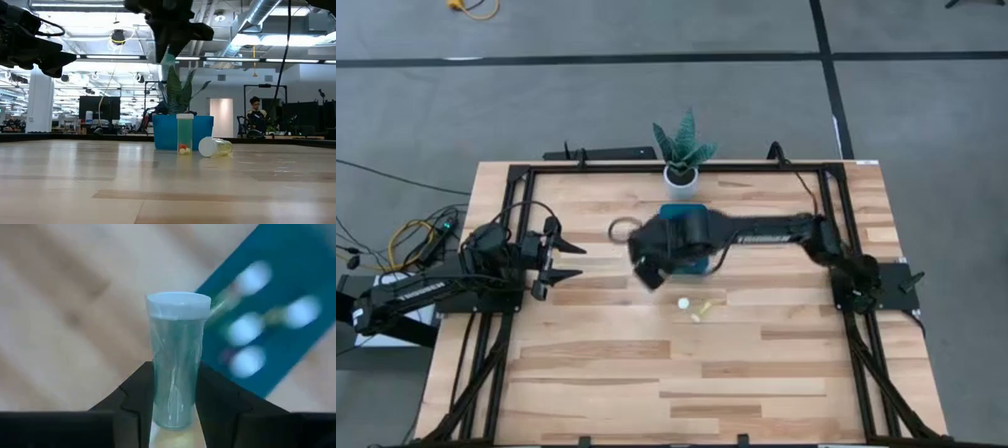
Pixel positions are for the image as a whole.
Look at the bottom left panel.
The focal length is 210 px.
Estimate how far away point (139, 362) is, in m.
0.276
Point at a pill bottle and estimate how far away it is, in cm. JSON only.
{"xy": [176, 364], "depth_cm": 9.5}
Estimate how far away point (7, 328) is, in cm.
27.5
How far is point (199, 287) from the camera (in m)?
0.214
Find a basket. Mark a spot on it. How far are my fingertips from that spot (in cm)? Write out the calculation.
Where the fingertips would meet: at (175, 369), depth ≈ 10.9 cm
Basket: at (281, 293), depth ≈ 26.6 cm
Forward = object depth - fingertip depth = 26.6 - 10.9 = 15.7 cm
Right of the fingertips ≈ 15.3 cm
Down from the fingertips ≈ -7.0 cm
Distance = √(forward² + right² + down²) = √(15.7² + 15.3² + (-7.0)²) = 23.0 cm
